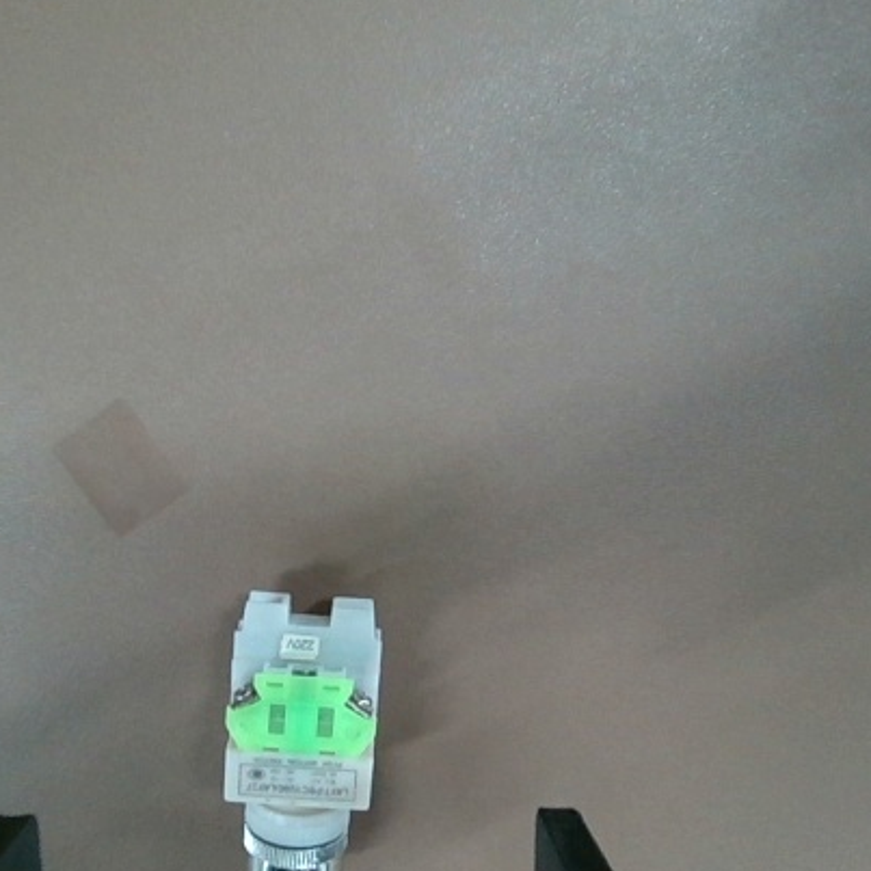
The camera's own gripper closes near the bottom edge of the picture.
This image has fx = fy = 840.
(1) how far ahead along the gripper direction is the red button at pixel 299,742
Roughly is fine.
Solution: 4 cm
